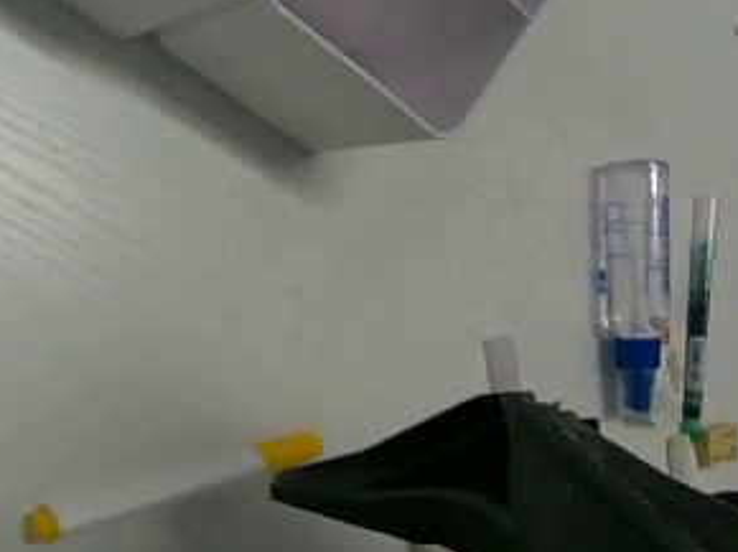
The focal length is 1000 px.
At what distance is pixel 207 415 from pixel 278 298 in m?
0.06

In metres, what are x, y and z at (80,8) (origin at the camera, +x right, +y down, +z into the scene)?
(-0.098, -0.091, 0.335)

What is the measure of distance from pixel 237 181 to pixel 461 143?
0.13m

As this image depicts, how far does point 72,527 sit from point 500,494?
147 millimetres

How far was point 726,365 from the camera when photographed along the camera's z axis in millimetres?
621

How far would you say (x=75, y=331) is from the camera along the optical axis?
33.6cm

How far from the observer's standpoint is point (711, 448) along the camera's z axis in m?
0.59

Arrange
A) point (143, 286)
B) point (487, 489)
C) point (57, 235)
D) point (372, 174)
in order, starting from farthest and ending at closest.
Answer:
1. point (372, 174)
2. point (143, 286)
3. point (57, 235)
4. point (487, 489)

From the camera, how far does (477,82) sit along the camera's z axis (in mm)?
360

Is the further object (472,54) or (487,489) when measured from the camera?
(472,54)

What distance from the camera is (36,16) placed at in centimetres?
32.9

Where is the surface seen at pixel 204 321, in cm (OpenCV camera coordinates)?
(-6.2, 1.7, 37.2)

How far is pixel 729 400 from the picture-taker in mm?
623

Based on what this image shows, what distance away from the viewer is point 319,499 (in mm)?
298

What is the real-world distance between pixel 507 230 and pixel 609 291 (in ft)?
0.25

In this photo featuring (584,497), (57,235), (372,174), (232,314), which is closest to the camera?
(584,497)

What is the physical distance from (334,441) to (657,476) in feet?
1.01

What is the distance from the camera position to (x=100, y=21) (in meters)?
0.34

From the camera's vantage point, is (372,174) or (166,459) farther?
(372,174)

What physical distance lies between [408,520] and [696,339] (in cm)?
36.3

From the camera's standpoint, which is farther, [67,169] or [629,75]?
[629,75]

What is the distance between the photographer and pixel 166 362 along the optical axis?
360 millimetres

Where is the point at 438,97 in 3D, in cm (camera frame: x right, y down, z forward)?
(2.5, -6.4, 37.0)
